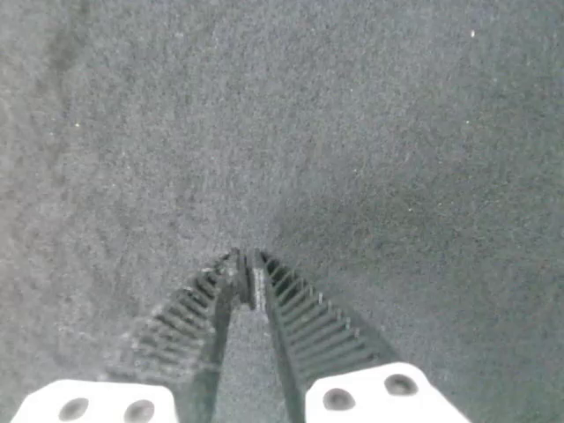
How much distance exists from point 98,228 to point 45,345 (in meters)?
0.047

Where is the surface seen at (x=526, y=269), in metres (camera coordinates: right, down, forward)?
(0.090, 0.023, 0.145)

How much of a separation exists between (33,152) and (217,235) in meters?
0.066

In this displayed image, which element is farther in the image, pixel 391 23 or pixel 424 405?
pixel 391 23

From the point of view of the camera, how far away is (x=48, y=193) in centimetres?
13.5

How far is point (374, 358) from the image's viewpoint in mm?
84

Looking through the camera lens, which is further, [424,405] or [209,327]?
[209,327]

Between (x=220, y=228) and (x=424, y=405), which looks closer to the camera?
(x=424, y=405)

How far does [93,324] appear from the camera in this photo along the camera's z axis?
0.467 ft

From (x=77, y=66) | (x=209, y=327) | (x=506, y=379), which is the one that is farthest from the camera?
(x=506, y=379)

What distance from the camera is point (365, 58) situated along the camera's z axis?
131mm

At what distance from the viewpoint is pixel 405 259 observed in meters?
0.143

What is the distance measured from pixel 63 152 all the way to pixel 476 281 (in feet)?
0.491

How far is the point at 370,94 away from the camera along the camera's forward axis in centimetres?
13.3

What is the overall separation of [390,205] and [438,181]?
1.8 cm

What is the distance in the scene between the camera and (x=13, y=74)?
0.420 ft

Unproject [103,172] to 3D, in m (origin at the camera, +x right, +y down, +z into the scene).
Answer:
(-0.058, -0.011, 0.134)

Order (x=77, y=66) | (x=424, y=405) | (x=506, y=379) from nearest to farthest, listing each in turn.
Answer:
(x=424, y=405), (x=77, y=66), (x=506, y=379)

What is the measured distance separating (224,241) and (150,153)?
0.126 feet

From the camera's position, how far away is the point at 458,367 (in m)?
0.150

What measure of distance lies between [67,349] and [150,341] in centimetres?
7.4

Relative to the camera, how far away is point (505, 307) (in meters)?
0.147

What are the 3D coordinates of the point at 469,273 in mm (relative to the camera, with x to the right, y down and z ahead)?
(69, 25, 144)
